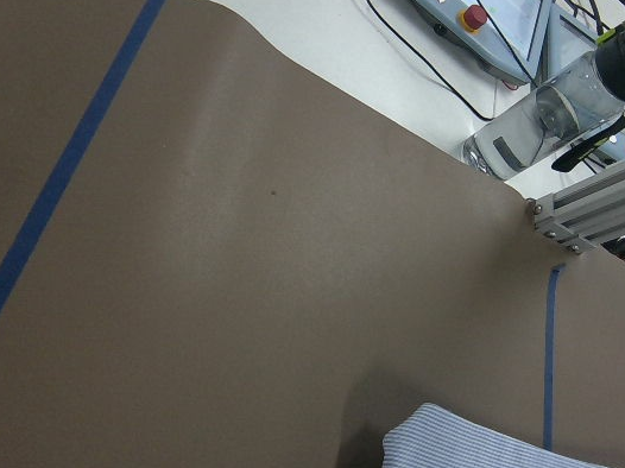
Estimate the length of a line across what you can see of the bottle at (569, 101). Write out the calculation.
Real size ≈ 6.6 cm
Edge pixels: (552, 78), (590, 130)
Size in pixels = √((590 - 552)² + (130 - 78)²) = 64 px
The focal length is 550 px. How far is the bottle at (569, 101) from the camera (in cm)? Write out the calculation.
Depth = focal length · real size / size in pixels = 550 · 6.6 / 64 = 56.7 cm
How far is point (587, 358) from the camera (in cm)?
50.5
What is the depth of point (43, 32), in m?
0.328
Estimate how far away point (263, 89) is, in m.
0.404
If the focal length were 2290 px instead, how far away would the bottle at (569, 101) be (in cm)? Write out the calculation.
Depth = focal length · real size / size in pixels = 2290 · 6.6 / 64 = 236.2 cm
